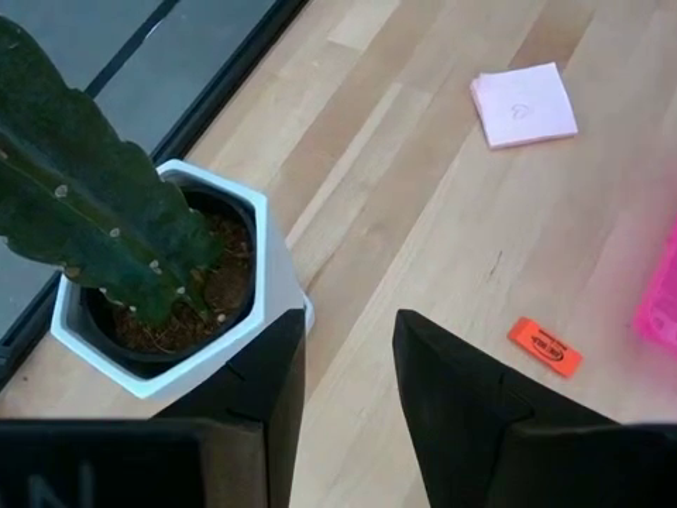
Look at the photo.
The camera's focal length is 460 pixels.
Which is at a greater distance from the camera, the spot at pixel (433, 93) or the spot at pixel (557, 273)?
the spot at pixel (433, 93)

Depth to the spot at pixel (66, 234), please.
approximately 17.9 cm

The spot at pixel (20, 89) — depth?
approximately 15.2 cm

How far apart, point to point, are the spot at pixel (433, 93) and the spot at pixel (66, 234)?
approximately 37.7 cm

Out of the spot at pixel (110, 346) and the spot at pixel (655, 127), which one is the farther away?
the spot at pixel (655, 127)

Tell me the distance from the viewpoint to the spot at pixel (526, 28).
approximately 48.0 cm

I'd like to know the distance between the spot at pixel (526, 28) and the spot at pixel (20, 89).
approximately 47.9 cm

